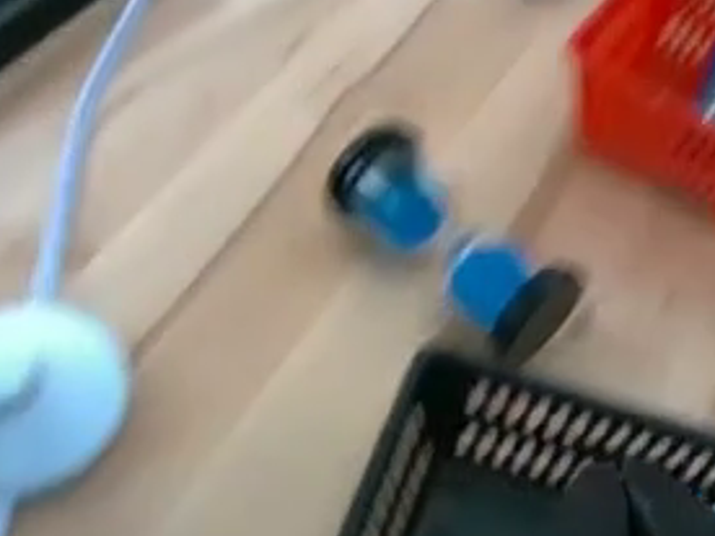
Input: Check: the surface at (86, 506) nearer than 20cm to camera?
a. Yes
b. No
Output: b. No
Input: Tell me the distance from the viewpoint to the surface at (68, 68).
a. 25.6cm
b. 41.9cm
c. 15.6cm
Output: b. 41.9cm
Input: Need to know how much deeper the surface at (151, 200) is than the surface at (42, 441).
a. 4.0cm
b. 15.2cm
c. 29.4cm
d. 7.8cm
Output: d. 7.8cm
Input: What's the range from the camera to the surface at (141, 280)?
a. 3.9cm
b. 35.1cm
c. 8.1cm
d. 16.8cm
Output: b. 35.1cm
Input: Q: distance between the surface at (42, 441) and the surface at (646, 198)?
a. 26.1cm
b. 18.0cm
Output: a. 26.1cm
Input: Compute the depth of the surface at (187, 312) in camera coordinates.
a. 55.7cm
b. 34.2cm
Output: b. 34.2cm
